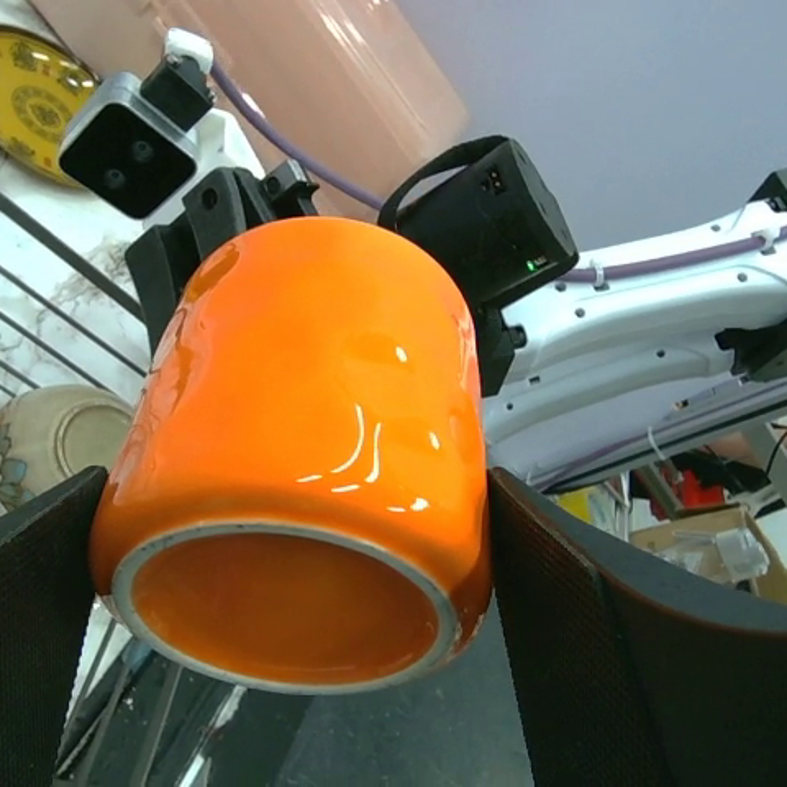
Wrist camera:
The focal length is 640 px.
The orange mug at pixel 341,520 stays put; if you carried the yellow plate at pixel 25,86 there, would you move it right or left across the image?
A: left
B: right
B
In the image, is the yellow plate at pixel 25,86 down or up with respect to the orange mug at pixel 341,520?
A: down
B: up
B
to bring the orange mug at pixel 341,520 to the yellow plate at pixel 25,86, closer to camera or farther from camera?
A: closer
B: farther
B
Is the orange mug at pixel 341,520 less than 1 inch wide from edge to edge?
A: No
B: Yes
A
